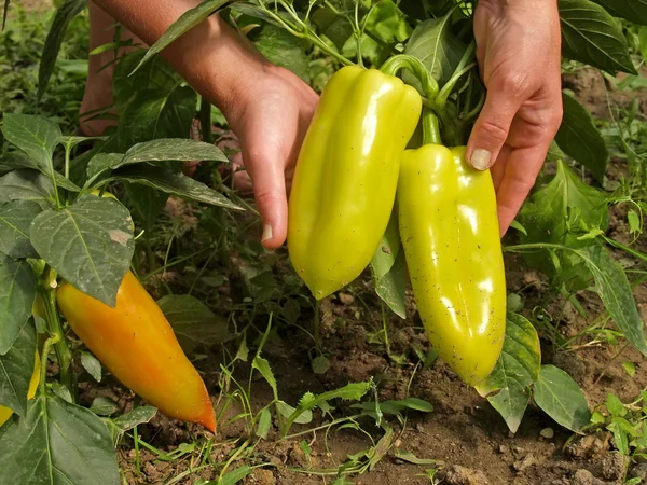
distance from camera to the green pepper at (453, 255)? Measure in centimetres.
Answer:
80.4 centimetres
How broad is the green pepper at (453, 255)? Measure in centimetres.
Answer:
5.9 centimetres
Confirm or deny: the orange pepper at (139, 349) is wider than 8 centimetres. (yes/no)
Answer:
No
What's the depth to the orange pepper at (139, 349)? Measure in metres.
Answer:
0.803 metres
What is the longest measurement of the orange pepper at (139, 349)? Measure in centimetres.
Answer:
12.9 centimetres
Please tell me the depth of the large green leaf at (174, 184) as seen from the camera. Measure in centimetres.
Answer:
77.5 centimetres
